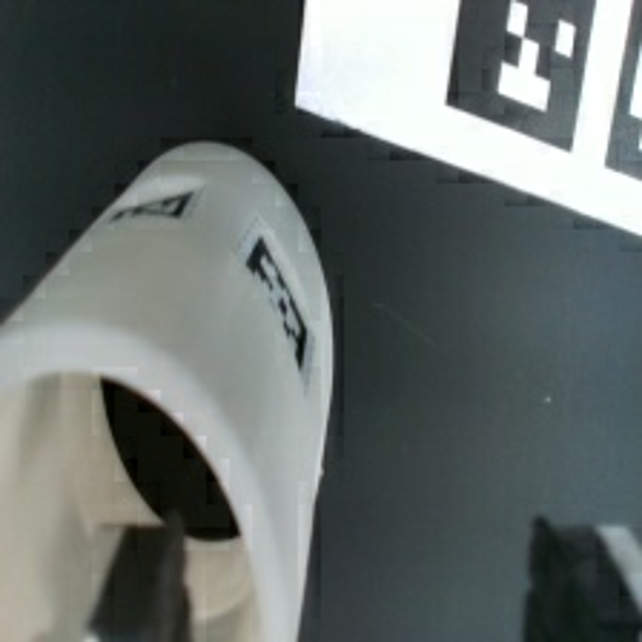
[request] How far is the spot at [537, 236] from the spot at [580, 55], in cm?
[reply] Looks like 4 cm.
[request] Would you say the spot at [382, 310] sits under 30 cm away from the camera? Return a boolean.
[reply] True
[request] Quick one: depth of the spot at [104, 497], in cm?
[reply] Roughly 15 cm.
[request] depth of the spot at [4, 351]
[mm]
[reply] About 66 mm from the camera.
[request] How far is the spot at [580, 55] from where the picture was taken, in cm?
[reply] The depth is 16 cm.
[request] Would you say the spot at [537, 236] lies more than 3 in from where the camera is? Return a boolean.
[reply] True
